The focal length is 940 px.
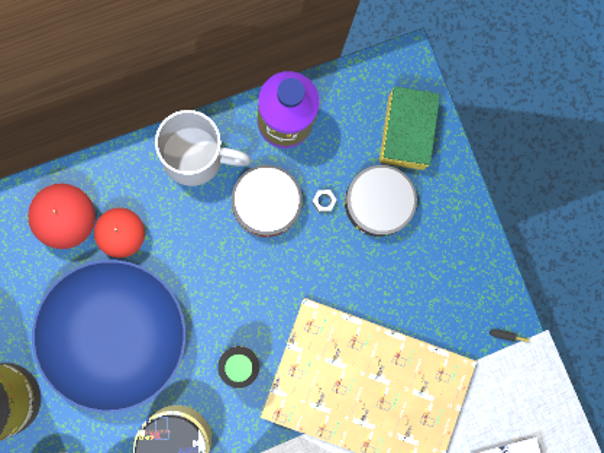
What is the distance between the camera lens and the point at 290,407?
1.12 metres

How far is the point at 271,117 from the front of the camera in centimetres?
107.0

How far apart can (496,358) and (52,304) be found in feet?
1.77

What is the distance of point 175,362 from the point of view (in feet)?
3.60

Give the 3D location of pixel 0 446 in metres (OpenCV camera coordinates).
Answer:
(-0.359, 0.262, 1.109)

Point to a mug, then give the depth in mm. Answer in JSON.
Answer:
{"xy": [193, 148], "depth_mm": 1162}

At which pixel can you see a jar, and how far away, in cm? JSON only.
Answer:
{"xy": [173, 446], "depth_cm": 100.8}

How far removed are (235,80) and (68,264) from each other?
654 mm

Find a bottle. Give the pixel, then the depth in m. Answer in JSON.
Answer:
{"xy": [238, 366], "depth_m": 1.034}

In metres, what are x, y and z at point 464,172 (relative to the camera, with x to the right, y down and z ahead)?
(0.203, -0.067, 1.185)

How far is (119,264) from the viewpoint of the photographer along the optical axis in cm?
110.2

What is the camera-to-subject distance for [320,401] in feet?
3.69

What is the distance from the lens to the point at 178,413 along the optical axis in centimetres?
103.0

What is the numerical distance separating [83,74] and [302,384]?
565 mm

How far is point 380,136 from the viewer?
3.882 feet

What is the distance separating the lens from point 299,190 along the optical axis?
1.14 metres
